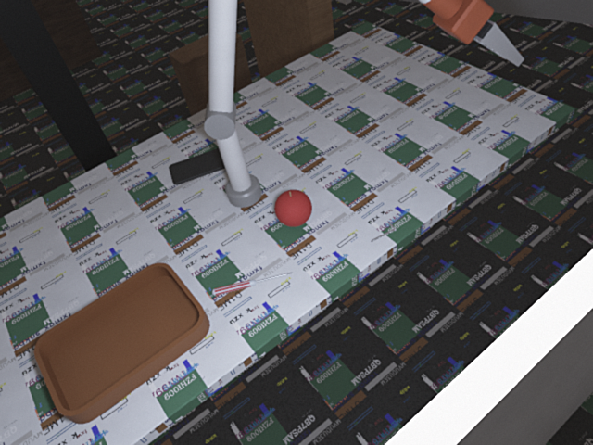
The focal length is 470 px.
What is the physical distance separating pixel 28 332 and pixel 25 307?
0.06 meters

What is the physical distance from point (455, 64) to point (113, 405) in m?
1.07

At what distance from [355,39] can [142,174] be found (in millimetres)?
715

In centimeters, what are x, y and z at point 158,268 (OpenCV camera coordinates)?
(-24.8, 8.3, 85.3)

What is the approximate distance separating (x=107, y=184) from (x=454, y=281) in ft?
4.13

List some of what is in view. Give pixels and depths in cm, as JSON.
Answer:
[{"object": "tray", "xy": [119, 342], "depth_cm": 79.1}, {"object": "phone", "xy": [196, 167], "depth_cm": 105.7}, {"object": "screwdriver", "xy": [242, 285], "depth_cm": 82.4}]

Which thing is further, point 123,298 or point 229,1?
point 123,298

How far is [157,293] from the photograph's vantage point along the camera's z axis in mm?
848

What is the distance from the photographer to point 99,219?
3.287ft

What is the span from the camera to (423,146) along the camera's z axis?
1.01 metres

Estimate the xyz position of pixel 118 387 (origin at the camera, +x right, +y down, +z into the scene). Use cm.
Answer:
(-26.6, 24.5, 70.5)

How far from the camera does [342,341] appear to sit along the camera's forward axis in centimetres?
165.8

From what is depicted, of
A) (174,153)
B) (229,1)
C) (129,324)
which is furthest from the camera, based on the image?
(174,153)

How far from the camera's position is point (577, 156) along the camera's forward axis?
6.838 feet

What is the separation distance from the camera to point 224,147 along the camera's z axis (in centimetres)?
86.3

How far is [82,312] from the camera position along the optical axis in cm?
80.5

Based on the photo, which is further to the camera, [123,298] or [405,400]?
[405,400]

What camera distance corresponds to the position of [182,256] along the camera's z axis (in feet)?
2.96
